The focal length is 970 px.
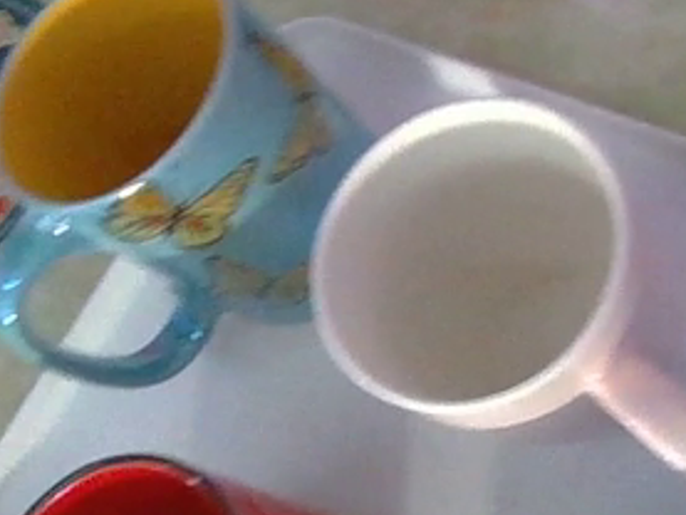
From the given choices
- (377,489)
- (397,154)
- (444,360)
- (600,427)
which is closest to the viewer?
(397,154)

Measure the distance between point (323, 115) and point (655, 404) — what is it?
0.152 meters

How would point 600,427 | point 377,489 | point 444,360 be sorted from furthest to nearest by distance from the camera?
point 377,489, point 600,427, point 444,360

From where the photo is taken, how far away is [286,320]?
363 mm

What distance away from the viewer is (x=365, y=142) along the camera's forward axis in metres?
0.347

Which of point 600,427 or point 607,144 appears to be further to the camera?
point 607,144

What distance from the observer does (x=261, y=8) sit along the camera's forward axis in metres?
0.448

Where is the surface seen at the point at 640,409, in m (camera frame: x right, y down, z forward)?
(0.066, 0.034, 0.209)

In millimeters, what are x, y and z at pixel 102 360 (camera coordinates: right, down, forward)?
(-78, 34, 342)

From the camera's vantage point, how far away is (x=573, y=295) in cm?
31.4

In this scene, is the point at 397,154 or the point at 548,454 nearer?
the point at 397,154

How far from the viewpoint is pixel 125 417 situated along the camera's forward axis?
39.5 cm

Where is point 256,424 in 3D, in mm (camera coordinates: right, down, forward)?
(-30, 61, 365)

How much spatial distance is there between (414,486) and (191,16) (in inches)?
6.66

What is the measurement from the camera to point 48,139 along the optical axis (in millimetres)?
316

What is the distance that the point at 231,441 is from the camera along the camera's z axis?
1.205ft

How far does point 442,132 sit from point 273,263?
0.091m

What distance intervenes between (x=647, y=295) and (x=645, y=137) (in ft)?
0.189

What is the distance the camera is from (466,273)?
293mm

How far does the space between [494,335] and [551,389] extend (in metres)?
0.100

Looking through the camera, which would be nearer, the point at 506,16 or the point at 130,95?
the point at 130,95

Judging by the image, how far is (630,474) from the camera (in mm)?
290

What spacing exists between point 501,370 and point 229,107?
11.9 centimetres
